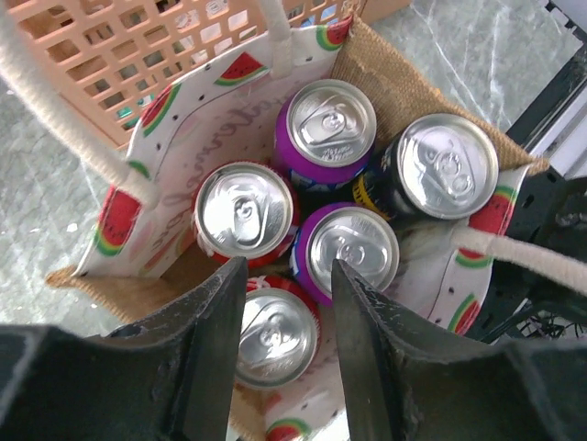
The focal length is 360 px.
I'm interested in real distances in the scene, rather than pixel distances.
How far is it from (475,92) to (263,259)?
28.7cm

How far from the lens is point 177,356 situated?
61 millimetres

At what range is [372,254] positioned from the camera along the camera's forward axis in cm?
20.3

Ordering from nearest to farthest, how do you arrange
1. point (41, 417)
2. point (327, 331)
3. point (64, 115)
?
1. point (41, 417)
2. point (64, 115)
3. point (327, 331)

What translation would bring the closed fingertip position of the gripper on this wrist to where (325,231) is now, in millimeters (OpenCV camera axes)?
(17, -14, 54)

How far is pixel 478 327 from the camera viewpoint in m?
0.312

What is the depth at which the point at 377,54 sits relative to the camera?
0.189 meters

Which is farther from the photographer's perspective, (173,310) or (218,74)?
(218,74)

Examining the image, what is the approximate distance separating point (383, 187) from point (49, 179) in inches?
10.97

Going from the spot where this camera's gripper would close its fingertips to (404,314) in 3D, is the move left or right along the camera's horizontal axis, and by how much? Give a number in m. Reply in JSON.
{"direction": "right", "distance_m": 0.027}

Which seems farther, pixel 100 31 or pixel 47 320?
pixel 47 320

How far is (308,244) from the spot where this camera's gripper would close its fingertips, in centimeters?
5.4

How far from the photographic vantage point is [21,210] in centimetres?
29.8

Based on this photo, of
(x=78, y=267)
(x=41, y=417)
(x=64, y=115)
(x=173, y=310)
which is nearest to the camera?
(x=41, y=417)

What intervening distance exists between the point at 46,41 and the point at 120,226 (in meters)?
0.099

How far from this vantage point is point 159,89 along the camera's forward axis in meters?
0.265

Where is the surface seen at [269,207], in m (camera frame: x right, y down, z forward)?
(-0.013, -0.009, 0.201)

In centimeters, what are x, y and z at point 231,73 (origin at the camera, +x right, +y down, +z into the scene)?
(-3.3, -8.0, 19.2)

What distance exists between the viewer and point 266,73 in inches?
7.96

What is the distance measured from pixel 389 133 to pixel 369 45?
5.6cm

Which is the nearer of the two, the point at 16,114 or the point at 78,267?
the point at 78,267

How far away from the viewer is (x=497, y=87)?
35.4 centimetres

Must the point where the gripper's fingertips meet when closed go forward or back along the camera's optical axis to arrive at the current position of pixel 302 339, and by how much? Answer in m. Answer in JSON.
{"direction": "forward", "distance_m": 0.045}

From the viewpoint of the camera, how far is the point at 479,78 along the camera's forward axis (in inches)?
13.90

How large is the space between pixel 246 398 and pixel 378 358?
139 mm

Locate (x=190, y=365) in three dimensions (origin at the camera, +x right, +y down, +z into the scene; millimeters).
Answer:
(-19, 26, 66)

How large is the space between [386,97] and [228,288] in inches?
6.22
